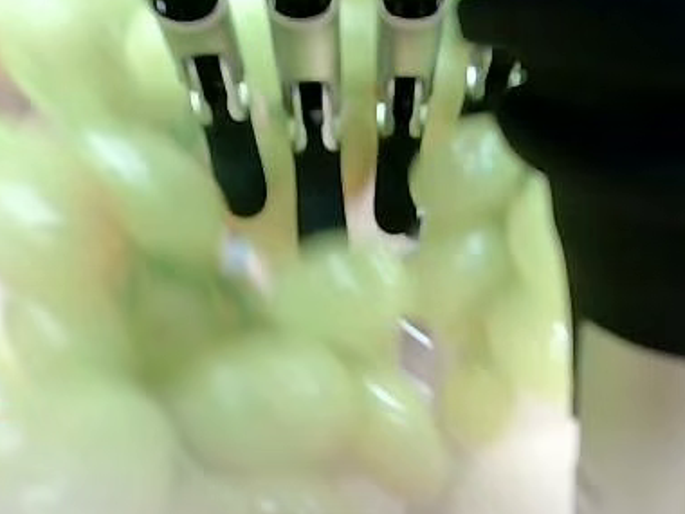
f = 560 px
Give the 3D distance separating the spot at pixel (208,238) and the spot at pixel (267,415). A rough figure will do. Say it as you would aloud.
Four centimetres.
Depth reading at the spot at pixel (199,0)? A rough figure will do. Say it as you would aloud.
Nine centimetres.
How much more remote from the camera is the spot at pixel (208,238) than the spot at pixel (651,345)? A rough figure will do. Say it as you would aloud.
Five centimetres.
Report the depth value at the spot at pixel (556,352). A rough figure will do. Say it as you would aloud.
Fifteen centimetres.
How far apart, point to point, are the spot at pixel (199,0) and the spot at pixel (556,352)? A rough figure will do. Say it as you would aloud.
Twelve centimetres.
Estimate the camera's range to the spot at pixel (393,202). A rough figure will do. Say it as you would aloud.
Thirteen centimetres.
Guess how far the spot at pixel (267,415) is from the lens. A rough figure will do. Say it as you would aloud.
Eleven centimetres.
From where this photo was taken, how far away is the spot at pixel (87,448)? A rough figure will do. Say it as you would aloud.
Twelve centimetres.
